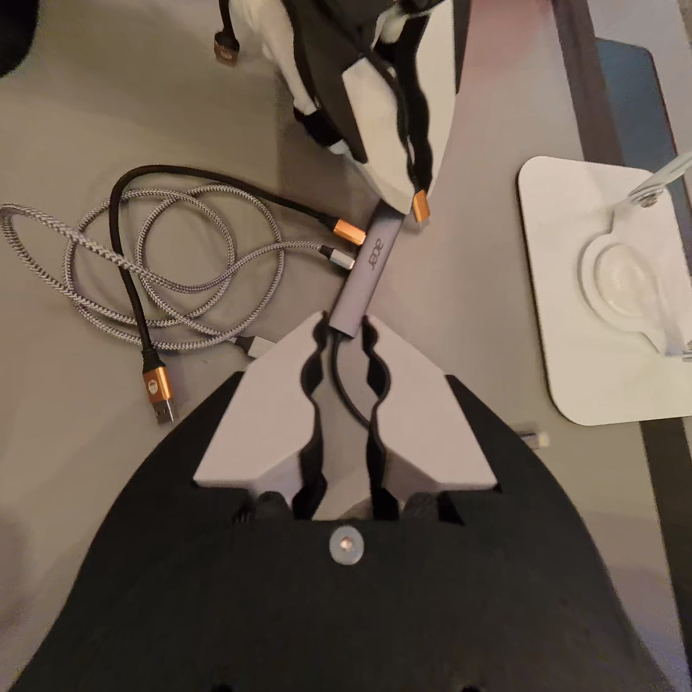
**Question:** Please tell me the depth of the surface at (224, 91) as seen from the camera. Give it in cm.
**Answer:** Depth: 20.8 centimeters.

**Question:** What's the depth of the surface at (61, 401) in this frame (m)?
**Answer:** Roughly 0.160 meters.

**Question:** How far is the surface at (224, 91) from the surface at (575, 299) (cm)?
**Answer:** It comes to 31.0 centimeters.

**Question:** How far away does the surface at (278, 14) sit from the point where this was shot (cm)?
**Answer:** 13.2 centimeters or so.

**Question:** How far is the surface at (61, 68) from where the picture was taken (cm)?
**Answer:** Somewhere near 18.8 centimeters.

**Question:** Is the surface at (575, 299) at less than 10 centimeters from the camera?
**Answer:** no

